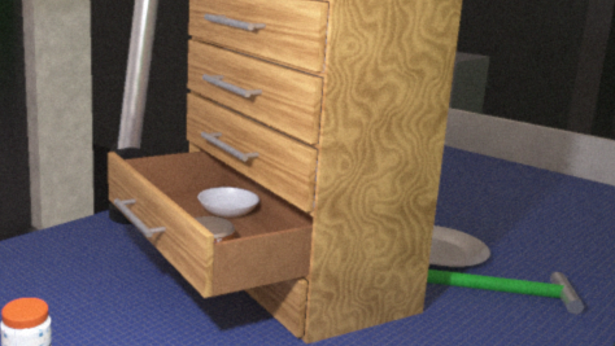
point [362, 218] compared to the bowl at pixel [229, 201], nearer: Point [362, 218]
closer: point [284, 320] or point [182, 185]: Point [284, 320]
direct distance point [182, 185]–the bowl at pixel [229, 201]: 0.12 meters
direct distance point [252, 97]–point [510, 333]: 0.57 meters
